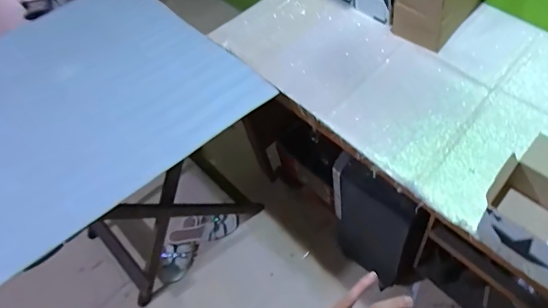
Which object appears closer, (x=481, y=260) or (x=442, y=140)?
(x=442, y=140)

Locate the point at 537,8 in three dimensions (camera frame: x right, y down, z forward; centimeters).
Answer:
(71.0, -39.3, 96.7)

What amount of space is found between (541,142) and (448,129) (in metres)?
0.202

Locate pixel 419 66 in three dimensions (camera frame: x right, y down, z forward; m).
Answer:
(0.386, -0.231, 1.019)

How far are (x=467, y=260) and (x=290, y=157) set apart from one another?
820 mm

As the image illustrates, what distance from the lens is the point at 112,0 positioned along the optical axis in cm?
129.1

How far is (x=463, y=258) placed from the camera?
1034 millimetres

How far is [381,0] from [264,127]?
0.689 m

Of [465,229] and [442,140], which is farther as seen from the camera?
[442,140]

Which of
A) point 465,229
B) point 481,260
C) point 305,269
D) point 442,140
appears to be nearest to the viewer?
point 465,229

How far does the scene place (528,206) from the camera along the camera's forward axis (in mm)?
760

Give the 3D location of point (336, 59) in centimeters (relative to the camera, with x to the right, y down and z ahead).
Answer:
(18.1, -27.4, 115.1)

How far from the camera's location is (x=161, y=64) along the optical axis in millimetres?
1105

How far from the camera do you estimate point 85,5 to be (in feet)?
4.198

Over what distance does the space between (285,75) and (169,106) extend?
0.318 m

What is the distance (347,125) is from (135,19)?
0.716 meters

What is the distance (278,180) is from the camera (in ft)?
5.718

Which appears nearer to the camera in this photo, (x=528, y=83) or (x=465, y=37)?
(x=528, y=83)

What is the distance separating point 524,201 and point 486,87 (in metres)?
0.302

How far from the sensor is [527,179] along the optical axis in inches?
29.21

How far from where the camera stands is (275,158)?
1.914 m

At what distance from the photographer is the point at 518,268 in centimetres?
70.6

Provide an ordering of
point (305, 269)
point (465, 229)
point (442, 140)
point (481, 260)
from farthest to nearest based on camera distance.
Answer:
point (305, 269) → point (481, 260) → point (442, 140) → point (465, 229)
